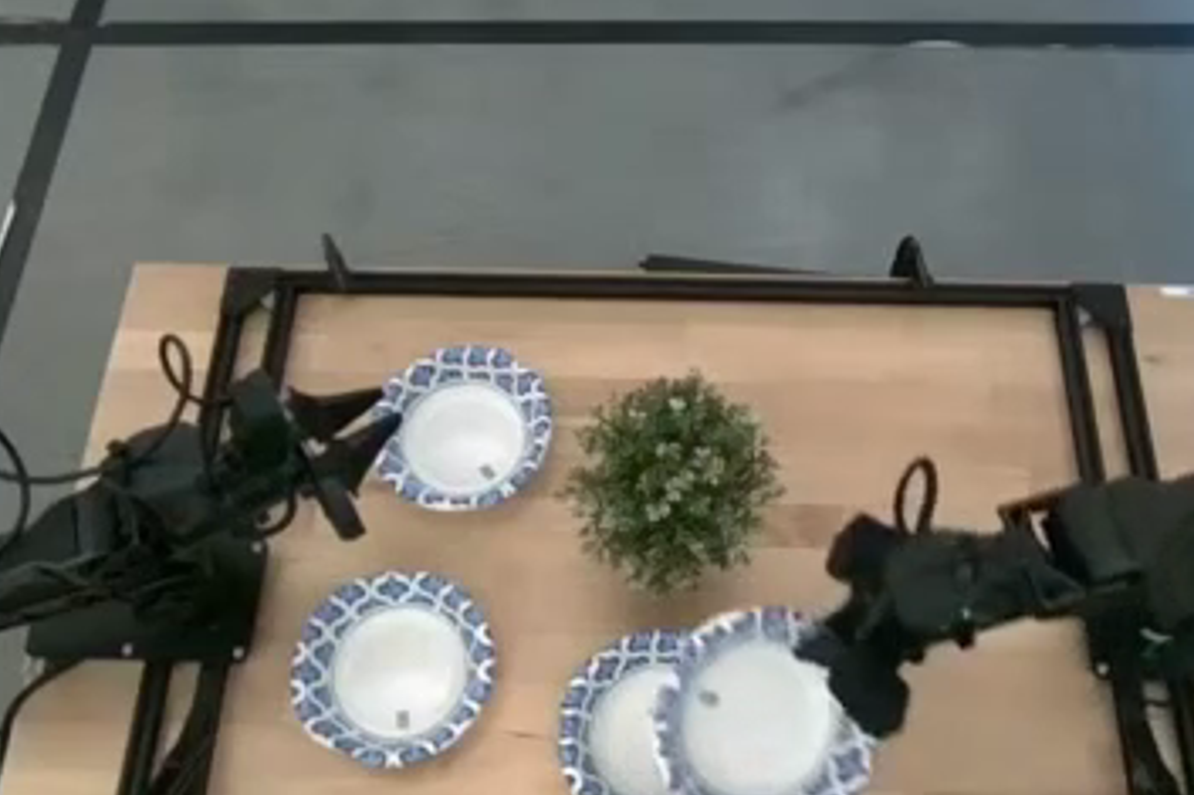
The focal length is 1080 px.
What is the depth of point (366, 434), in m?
0.912
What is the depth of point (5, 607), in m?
0.906
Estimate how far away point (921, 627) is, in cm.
77.3
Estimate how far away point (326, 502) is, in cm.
85.0
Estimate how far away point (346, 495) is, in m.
0.850
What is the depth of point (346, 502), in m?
0.850
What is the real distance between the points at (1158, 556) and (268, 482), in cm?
66.7
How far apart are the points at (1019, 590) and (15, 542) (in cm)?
76.0
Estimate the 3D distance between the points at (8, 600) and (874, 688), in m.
0.718
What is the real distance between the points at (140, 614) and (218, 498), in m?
0.167
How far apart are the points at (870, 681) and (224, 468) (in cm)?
53.6
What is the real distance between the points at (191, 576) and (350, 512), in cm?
17.8
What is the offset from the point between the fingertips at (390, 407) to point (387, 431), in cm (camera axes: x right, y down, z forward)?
0.2, 2.1, -2.0
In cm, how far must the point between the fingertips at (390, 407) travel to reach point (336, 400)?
4.6
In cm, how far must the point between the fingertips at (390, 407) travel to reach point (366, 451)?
4.9
